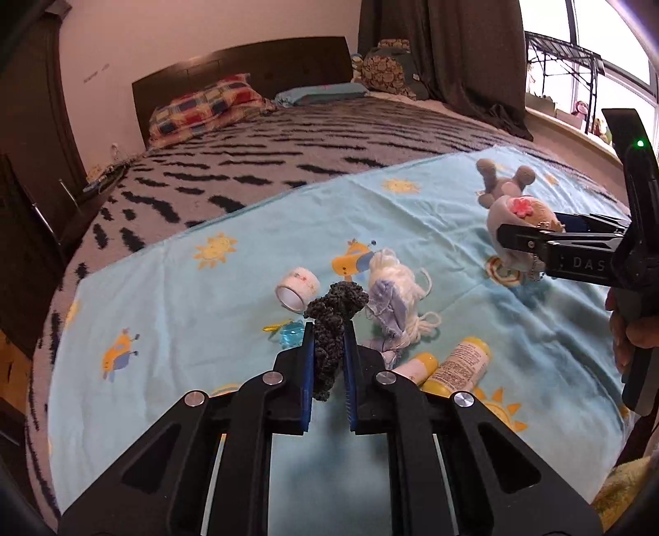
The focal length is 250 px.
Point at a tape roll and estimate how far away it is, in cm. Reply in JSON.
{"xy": [297, 286], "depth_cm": 20.5}
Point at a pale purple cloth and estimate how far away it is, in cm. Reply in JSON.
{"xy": [387, 316], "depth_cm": 15.8}
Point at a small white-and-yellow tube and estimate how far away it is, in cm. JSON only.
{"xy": [415, 365], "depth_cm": 15.8}
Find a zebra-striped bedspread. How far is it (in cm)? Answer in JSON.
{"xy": [329, 149], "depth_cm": 53.7}
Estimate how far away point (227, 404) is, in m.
0.067
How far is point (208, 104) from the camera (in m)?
0.981
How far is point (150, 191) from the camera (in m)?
0.552
